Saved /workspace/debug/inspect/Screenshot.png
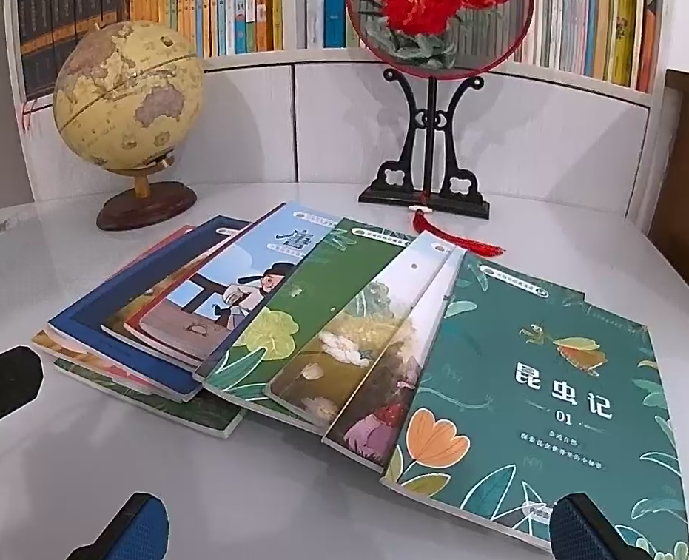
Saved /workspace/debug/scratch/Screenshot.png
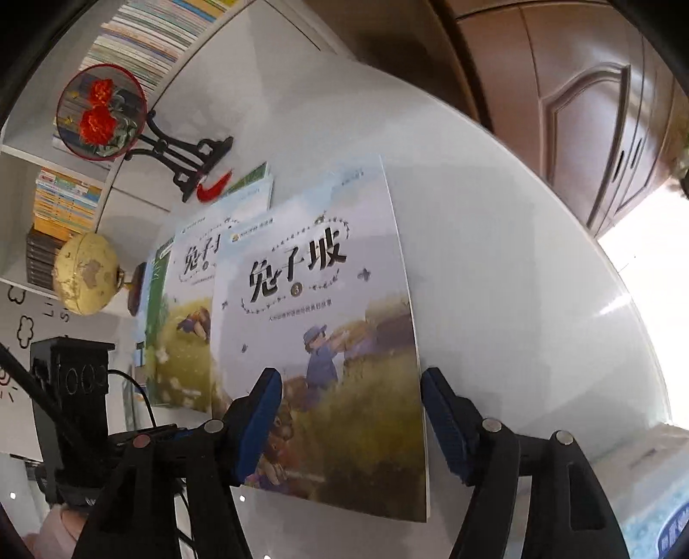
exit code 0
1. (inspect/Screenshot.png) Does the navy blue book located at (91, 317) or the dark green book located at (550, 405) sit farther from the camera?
The more distant is the navy blue book.
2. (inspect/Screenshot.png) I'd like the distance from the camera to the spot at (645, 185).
That's 56.3cm.
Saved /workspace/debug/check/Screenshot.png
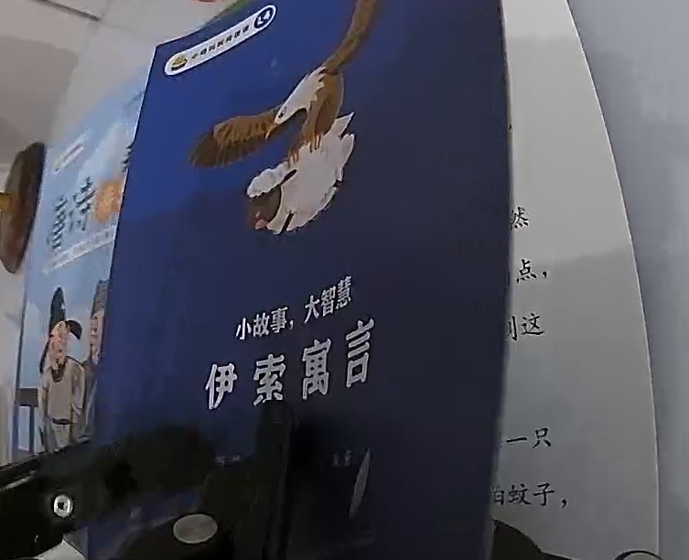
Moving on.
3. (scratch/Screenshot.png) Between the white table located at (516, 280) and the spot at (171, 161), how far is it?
I'd say 53.5cm.
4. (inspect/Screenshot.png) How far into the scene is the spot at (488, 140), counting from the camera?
Roughly 58.7cm from the viewpoint.
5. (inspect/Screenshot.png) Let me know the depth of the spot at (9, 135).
139.9cm, roughly.
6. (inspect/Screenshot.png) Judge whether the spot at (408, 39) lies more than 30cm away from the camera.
Yes
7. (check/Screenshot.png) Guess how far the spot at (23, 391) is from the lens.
I'd say 28.7cm.
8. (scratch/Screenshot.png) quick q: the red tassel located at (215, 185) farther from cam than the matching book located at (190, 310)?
Yes
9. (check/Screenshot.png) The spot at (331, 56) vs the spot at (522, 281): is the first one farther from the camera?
Yes
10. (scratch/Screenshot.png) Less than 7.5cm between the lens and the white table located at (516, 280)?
No
